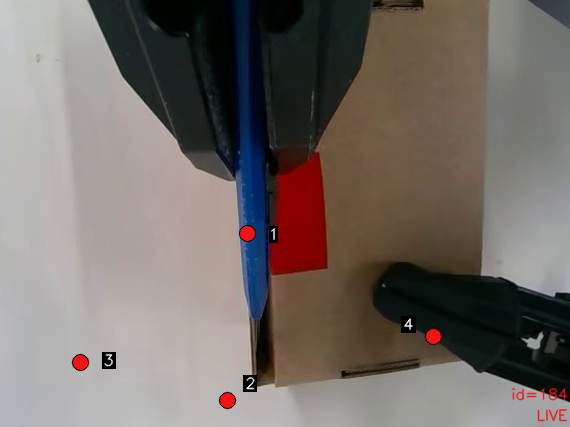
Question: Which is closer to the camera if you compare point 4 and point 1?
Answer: The closer one is point 1.

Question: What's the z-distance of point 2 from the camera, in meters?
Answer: About 0.224 meters from the camera.

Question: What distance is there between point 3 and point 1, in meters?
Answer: roughly 0.166 meters

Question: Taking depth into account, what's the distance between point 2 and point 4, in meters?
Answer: About 0.129 meters apart.

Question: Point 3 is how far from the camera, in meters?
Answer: 0.206 meters or so.

